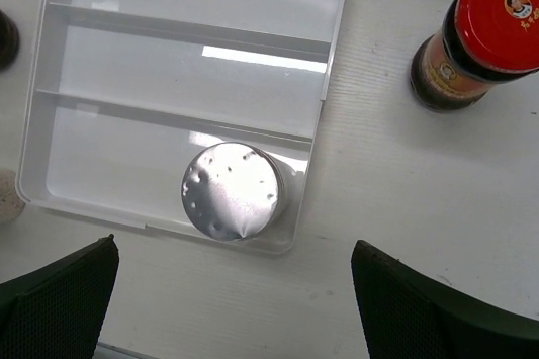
How should I move, left or right, to get my gripper in line with the tray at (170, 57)? Tell me briefly.

Confirmed: left.

How far are the pincers' tips from the red-lidded jar at (509, 21)? A rough figure will do. Tell me briefly.

About 202 mm from the red-lidded jar at (509, 21).

The tray: how far in front of the fingers, along the direction the hand points? A rough figure will do. Tell me briefly.

About 268 mm.

